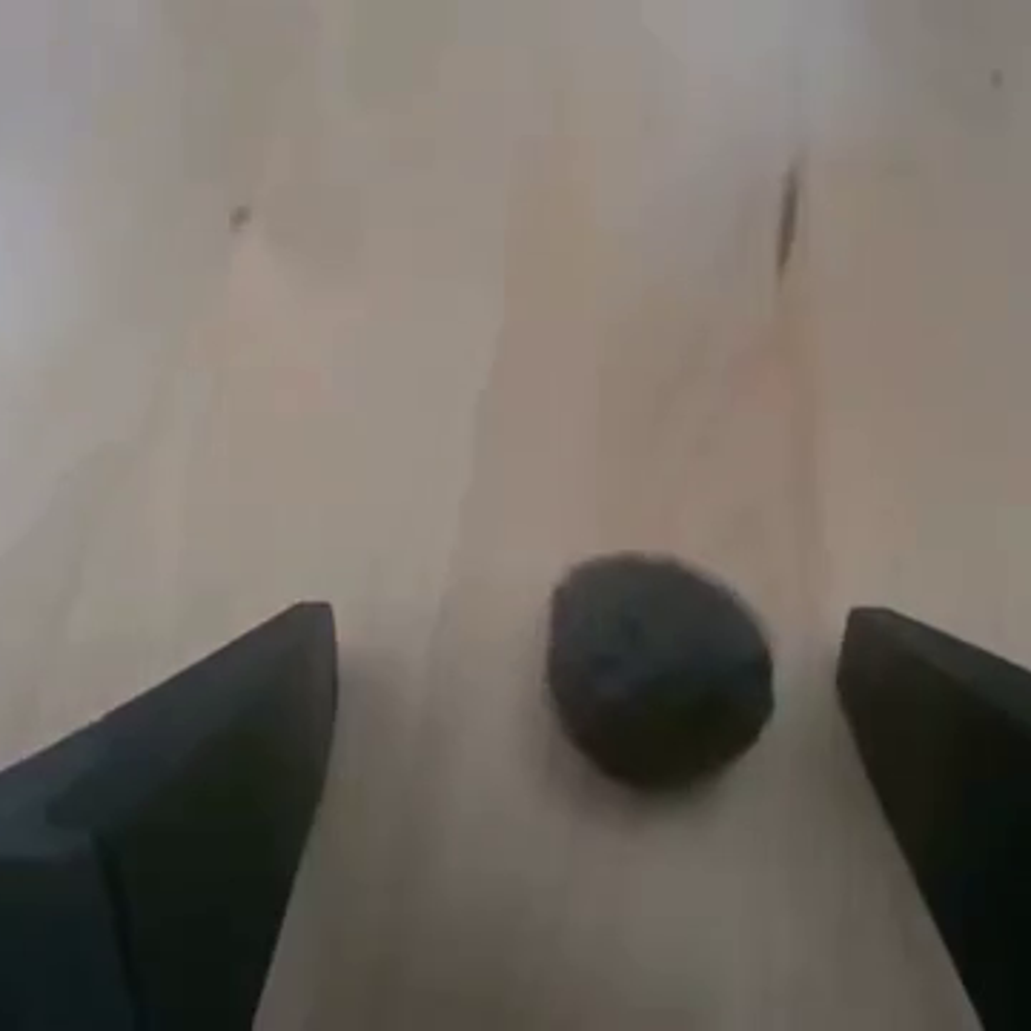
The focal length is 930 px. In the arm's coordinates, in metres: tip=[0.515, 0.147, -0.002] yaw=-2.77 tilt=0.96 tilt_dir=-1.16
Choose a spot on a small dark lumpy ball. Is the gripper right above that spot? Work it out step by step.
Small dark lumpy ball: pixel (660, 657)
Spot straight below the gripper: (591, 662)
Gap right in the picture ~ 0.006 m
Gap up in the picture ~ -0.008 m
Picture right, in the arm's axes = (cos(yaw), sin(yaw)) = (cos(-2.77), sin(-2.77)) = (-0.932, -0.363)
Picture up, in the arm's axes = (-sin(yaw), cos(yaw)) = (0.363, -0.932)
Move = gap right * picture right + gap up * picture up = 0.006 * (-0.932, -0.363) + (-0.008) * (0.363, -0.932) = (-0.008, 0.005) m
New position = tip + move = (0.515, 0.147) + (-0.008, 0.005) = (0.507, 0.152) m
Length of the move = sqrt((-0.008)**2 + 0.005**2) = 0.009 m
Lined up (within 0.02 m)? 0.009 < 0.02, so yes
